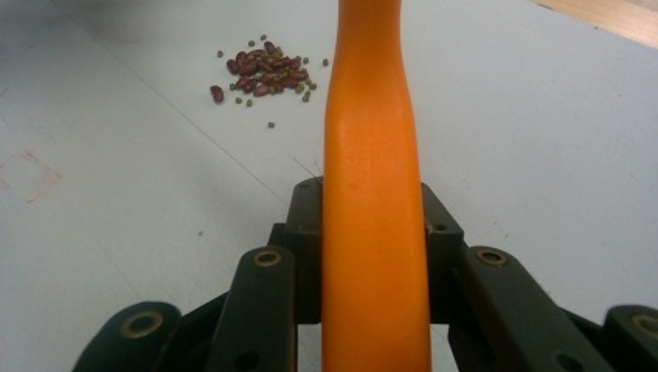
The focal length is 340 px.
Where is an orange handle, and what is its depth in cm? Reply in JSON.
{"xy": [376, 304], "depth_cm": 6.9}
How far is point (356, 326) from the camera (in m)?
0.07
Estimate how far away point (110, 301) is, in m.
0.18
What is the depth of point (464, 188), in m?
0.21
